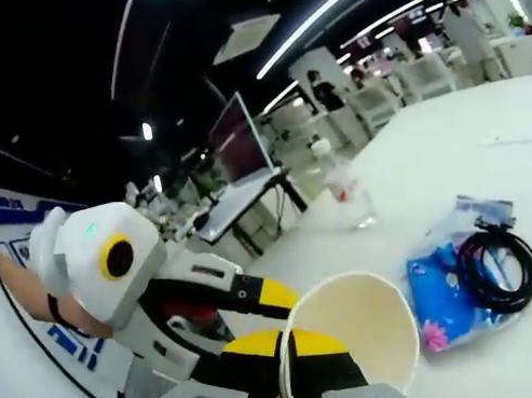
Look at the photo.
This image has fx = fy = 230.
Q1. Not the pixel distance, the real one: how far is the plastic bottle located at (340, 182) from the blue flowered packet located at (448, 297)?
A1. 25.7 cm

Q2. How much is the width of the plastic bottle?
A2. 4.8 cm

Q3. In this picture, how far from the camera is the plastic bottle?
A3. 38.1 cm

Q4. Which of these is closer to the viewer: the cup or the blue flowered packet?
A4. The cup

